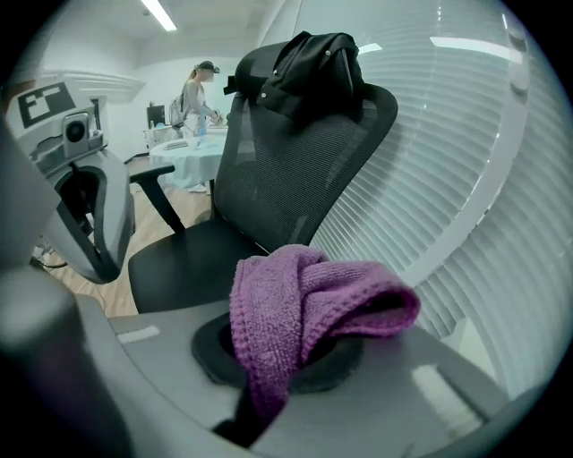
1. Give me the depth of the surface at (363, 218). (in m)
0.348 m
2. Could you estimate how far the surface at (304, 222) is from the camera? (in m)
0.335 m
3. Need the camera-distance difference: the surface at (269, 207) minus the surface at (315, 169). (in m)
0.099 m
